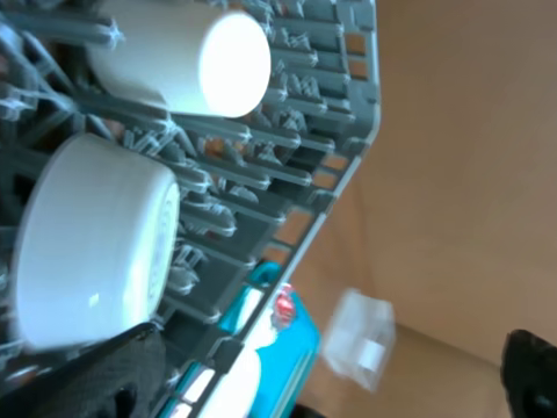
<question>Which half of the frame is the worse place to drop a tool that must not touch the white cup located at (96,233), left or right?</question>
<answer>left</answer>
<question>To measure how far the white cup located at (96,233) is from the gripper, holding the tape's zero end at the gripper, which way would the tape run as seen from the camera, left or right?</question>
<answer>left</answer>
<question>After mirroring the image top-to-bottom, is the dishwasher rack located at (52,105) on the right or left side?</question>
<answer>left</answer>
